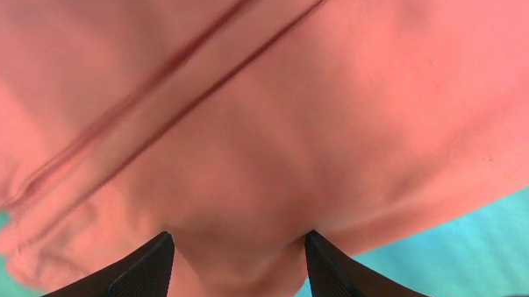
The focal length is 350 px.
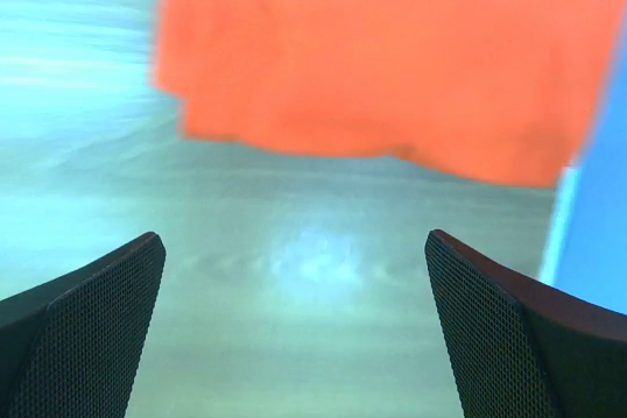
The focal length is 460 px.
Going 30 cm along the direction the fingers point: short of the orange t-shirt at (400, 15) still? No.
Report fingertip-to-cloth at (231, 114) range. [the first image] About 5.3 cm.
